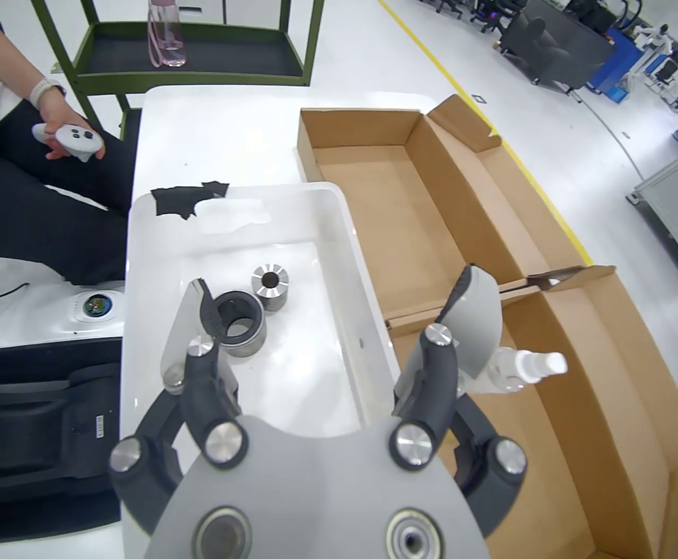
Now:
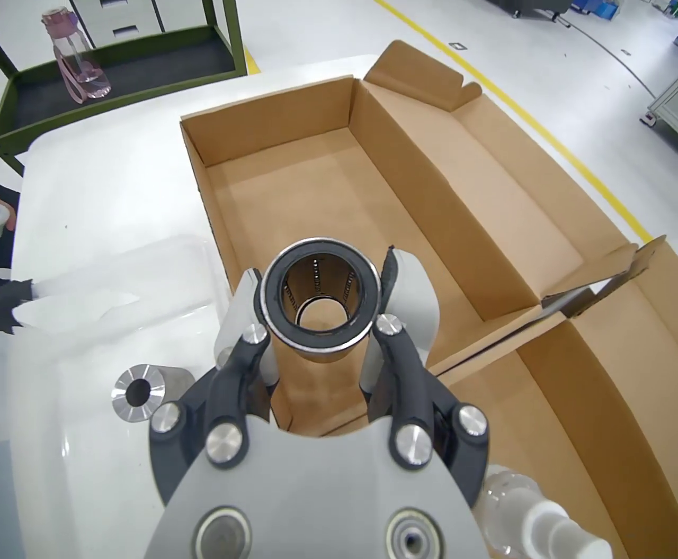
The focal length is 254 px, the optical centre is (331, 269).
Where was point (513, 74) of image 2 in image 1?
[522, 134]
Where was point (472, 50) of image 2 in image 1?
[491, 105]
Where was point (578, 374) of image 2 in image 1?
[543, 330]
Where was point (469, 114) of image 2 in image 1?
[489, 158]
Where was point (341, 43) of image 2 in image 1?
[379, 72]
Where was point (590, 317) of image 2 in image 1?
[554, 297]
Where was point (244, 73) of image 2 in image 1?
[308, 81]
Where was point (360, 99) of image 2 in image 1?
[421, 129]
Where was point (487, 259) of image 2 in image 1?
[495, 250]
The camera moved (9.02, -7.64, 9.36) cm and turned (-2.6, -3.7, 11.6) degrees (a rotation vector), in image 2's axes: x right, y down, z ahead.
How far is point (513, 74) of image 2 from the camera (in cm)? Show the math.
In image 1: (522, 134)
Lens distortion: too large to triangulate
Depth by eye ≈ 156.3 cm
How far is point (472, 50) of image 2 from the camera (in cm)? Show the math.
In image 1: (491, 105)
Lens distortion: too large to triangulate
Depth by eye ≈ 167.0 cm
